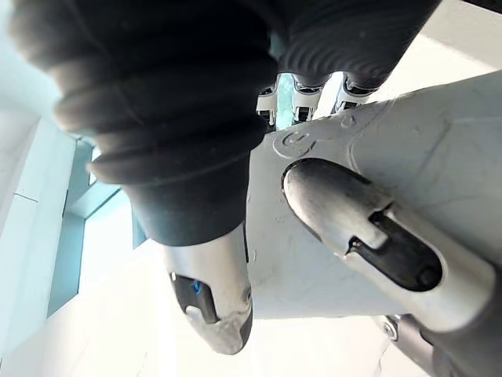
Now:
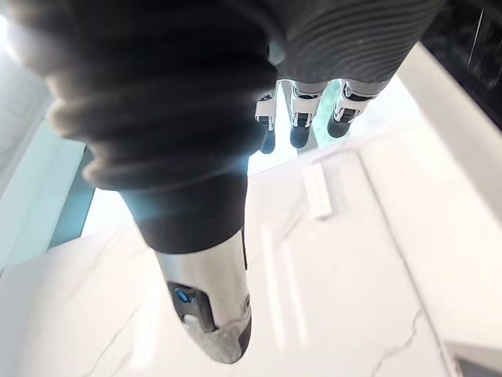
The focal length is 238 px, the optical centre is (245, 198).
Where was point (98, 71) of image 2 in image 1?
on the gripper
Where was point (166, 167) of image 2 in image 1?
on the gripper
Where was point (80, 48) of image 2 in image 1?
on the gripper
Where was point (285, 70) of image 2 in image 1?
on the gripper
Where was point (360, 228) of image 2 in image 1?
hidden
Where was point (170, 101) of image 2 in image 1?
on the gripper
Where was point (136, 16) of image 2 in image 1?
on the gripper
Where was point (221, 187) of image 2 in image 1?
on the gripper
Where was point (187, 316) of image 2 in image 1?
on the gripper
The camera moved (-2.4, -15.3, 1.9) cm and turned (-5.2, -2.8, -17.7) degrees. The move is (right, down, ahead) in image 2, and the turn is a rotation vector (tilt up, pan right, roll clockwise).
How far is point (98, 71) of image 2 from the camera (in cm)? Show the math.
Match in image 1: it moves with the camera, so can't triangulate
Estimated depth ≈ 4.2 cm
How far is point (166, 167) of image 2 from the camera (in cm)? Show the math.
Match in image 1: it moves with the camera, so can't triangulate
Estimated depth ≈ 4.9 cm
